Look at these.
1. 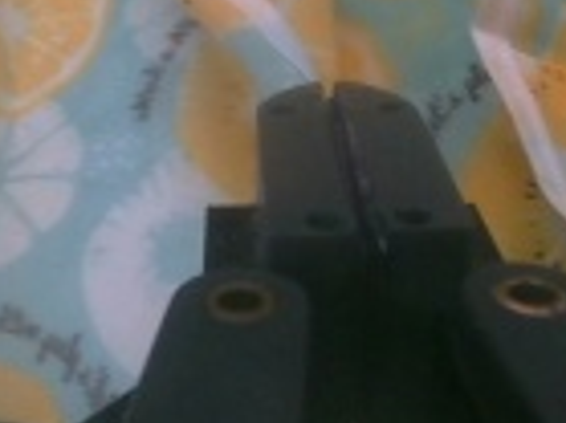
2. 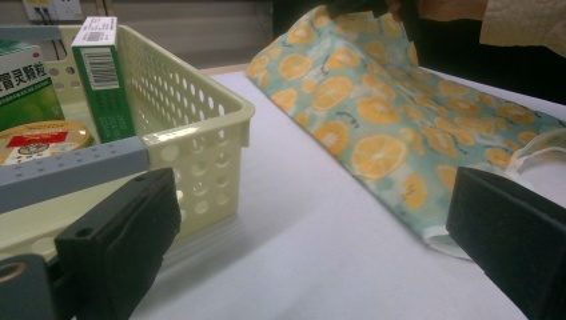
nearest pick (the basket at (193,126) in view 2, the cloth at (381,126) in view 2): basket
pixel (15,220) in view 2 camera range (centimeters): 19.2
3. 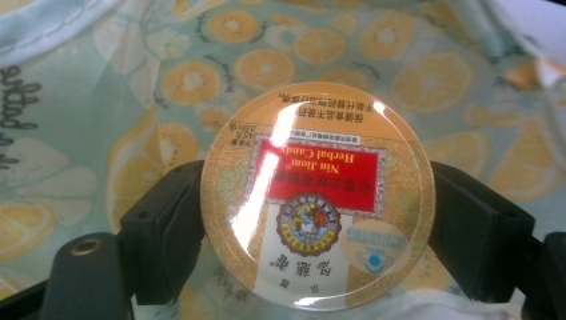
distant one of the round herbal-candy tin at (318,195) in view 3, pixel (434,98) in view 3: pixel (434,98) in view 3
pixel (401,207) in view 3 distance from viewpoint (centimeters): 7.5
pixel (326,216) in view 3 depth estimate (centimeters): 7.4
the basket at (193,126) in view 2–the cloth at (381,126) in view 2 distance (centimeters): 19.2
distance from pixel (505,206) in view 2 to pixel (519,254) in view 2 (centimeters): 1.1
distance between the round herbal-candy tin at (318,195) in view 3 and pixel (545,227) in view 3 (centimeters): 20.3
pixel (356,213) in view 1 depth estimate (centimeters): 8.2
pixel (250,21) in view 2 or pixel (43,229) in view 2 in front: pixel (43,229) in view 2
